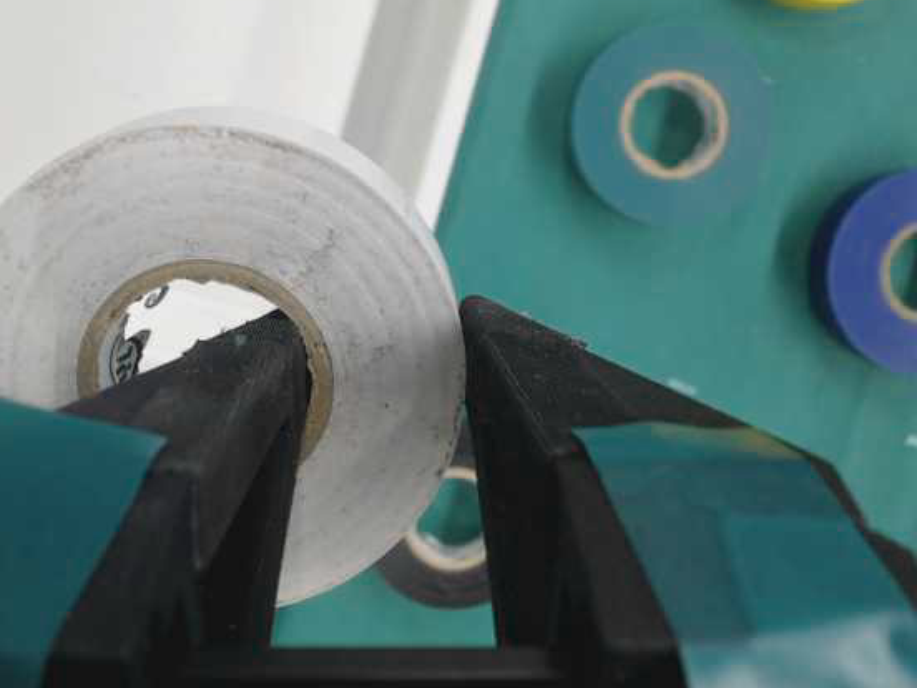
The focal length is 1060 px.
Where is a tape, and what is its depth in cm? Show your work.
Pixel: (668, 55)
Opposite edges: (670, 25), (670, 223)
Size in pixels = 223 - 25 = 198 px
Actual size ≈ 7.0 cm
Distance from the camera = focal length * actual size / size in pixels = 1060 * 7.0 / 198 = 37.5 cm
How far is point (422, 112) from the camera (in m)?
0.38
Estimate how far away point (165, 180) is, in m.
0.14
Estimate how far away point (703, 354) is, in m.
0.40
